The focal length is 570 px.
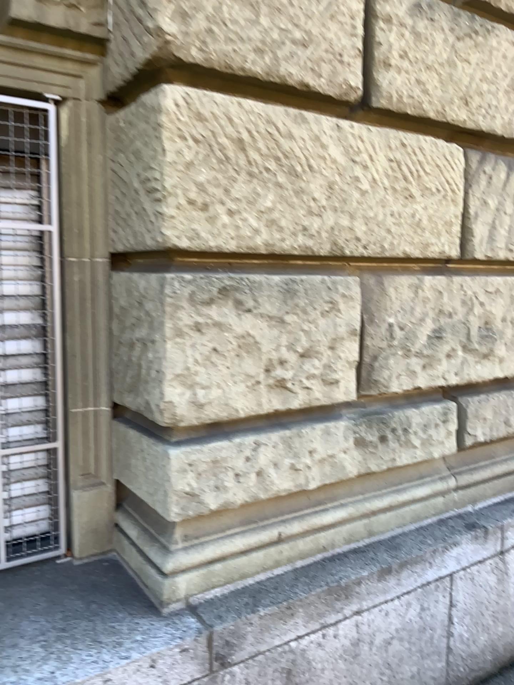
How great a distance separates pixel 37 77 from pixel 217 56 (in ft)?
1.88

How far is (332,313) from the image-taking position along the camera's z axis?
192cm

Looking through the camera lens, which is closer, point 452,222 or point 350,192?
point 350,192

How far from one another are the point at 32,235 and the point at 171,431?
78 cm

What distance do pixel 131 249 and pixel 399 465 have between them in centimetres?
136

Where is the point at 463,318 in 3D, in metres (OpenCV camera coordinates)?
(0.86, -0.07, 2.36)

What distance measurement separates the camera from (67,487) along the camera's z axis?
1.95 metres

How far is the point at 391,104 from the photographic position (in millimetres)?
2039

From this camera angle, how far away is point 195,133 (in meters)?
1.59

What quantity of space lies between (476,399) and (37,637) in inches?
73.9

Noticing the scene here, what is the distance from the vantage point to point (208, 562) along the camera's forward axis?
1.78 m

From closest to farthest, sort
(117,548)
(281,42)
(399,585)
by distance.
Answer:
(281,42), (117,548), (399,585)

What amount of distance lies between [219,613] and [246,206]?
120cm

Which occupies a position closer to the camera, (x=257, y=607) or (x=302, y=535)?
(x=257, y=607)

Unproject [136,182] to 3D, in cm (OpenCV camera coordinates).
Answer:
(-34, -43, 161)

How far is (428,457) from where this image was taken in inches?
93.3

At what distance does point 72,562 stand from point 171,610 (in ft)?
1.44

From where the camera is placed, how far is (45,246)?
1.84m

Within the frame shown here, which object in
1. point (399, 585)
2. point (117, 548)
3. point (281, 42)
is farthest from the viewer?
point (399, 585)

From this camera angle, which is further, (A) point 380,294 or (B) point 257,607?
(A) point 380,294

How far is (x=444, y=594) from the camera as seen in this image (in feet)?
7.42

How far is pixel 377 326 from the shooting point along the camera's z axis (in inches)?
82.5

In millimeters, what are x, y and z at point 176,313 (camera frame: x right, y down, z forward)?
(-221, -61, 1584)
